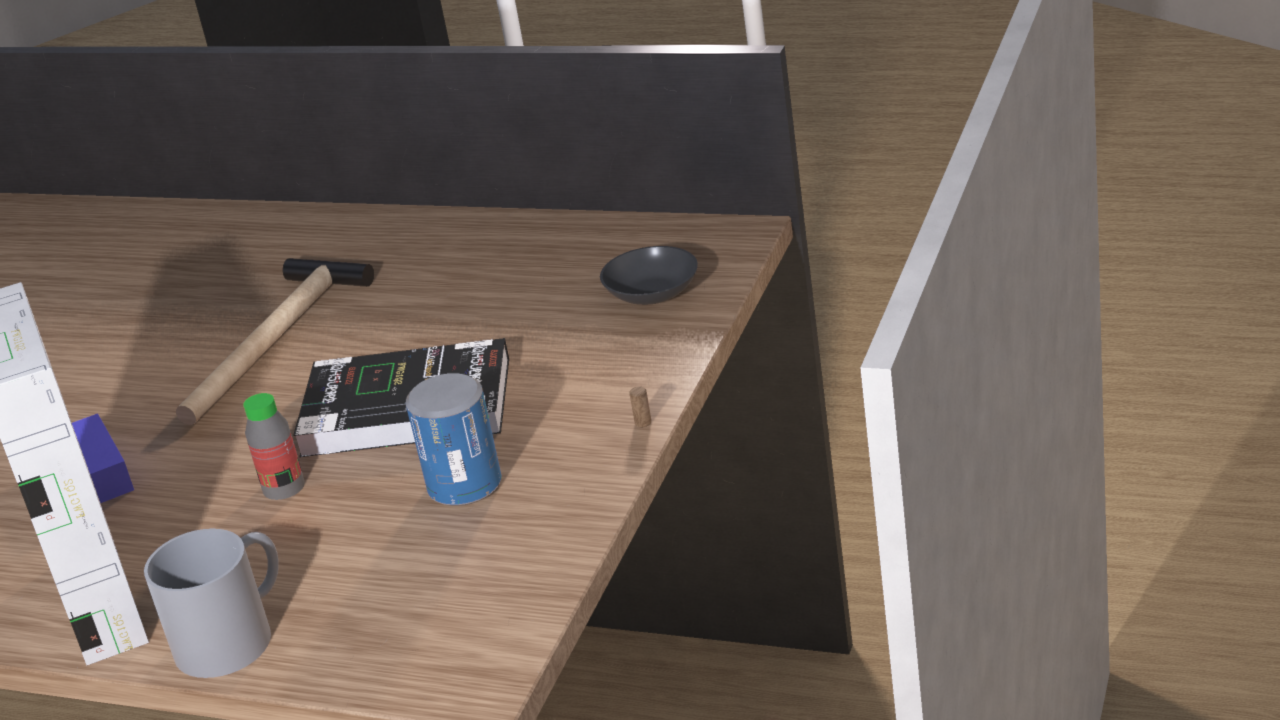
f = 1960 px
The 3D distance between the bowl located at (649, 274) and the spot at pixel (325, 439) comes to 0.43 m.
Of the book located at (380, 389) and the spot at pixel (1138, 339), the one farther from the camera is the spot at pixel (1138, 339).
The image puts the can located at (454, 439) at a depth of 1.85 m.
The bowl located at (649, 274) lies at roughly 2.22 m from the camera.
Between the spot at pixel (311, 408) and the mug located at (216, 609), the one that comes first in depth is the mug located at (216, 609).
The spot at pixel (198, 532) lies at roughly 1.75 m from the camera.
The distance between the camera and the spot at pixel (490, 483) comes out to 1.89 m.
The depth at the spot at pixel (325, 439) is 2.00 m.
